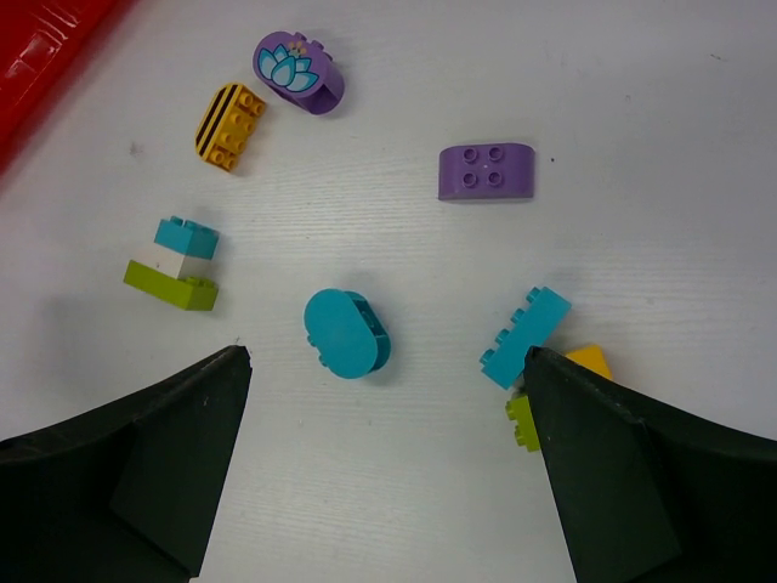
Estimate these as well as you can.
**Up or down in the image: which way must the green brick at <190, 294> move to reach the purple brick at <481, 170>?**
up

**are my fingertips left of the teal oval lego at <349, 337>?**
no

**Sideways direction to move the gripper away from the purple brick at <481, 170>?**
left

**With the green brick at <190, 294> as the goal, is the required motion of the purple brick at <481, 170> to the left or to the right in the image?**
left

**Which direction in the image, down or up, should the purple brick at <481, 170> be moved toward the teal oval lego at <349, 337>?**
down

